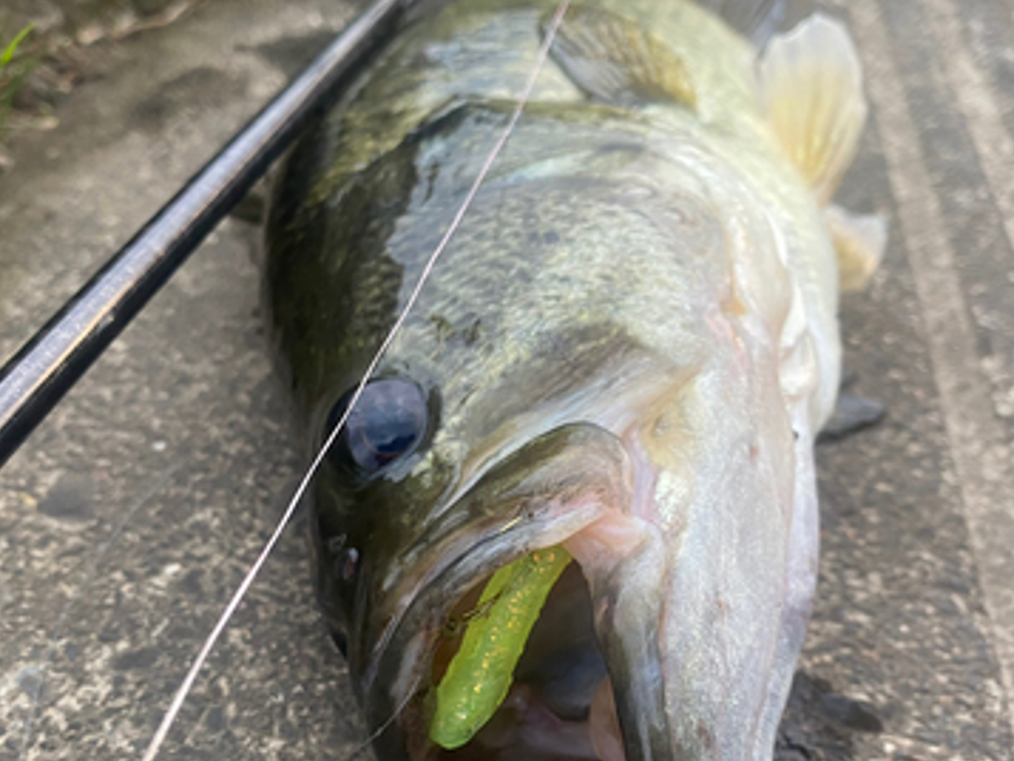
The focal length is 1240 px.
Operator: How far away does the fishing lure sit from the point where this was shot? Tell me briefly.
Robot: The fishing lure is at a depth of 18.3 centimetres.
